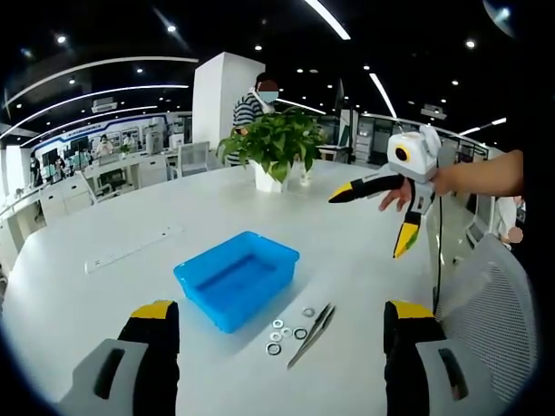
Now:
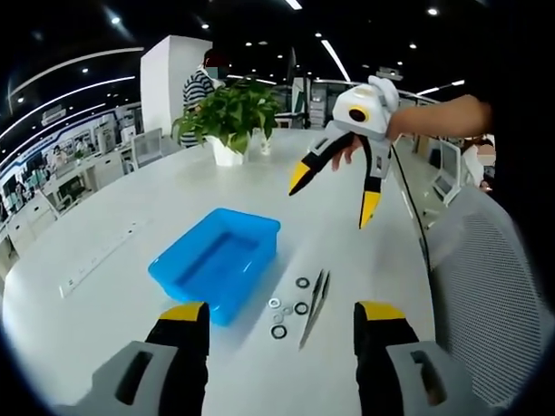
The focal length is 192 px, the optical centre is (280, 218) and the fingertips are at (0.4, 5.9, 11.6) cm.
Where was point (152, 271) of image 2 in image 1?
[177, 273]
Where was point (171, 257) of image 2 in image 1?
[197, 265]
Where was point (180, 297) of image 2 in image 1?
[197, 301]
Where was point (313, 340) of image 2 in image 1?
[303, 363]
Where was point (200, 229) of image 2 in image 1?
[228, 246]
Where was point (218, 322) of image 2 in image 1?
[224, 329]
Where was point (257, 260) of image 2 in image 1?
[272, 283]
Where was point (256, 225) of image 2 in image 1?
[277, 252]
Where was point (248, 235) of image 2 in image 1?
[269, 259]
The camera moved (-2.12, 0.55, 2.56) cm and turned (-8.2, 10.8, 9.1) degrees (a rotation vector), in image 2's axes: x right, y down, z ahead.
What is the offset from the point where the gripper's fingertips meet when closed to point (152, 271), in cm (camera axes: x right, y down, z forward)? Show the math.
Same point in image 1: (177, 273)
Lens distortion: too large to triangulate
Depth by eye ≈ 19.9 cm
Right of the camera ≈ -16.3 cm
Down from the camera ≈ 6.8 cm
From the fingertips = (right, down, depth) - fingertips = (-16.3, 6.8, 19.9) - (0.4, 5.9, 11.6) = (-16.7, 0.9, 8.3) cm
Between the fingers? no
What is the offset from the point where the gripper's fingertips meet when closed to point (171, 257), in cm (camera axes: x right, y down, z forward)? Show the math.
Same point in image 1: (197, 265)
Lens distortion: too large to triangulate
Depth by eye ≈ 23.4 cm
Right of the camera ≈ -15.2 cm
Down from the camera ≈ 5.5 cm
From the fingertips = (right, down, depth) - fingertips = (-15.2, 5.5, 23.4) - (0.4, 5.9, 11.6) = (-15.6, -0.4, 11.8) cm
Between the fingers? no
